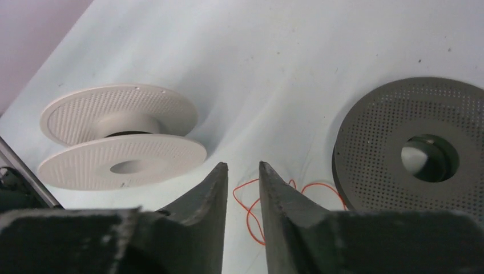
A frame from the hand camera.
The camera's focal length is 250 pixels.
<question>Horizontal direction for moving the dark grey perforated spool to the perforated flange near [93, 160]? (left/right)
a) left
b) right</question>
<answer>a) left</answer>
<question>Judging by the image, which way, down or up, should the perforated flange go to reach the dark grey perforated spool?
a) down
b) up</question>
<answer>b) up</answer>
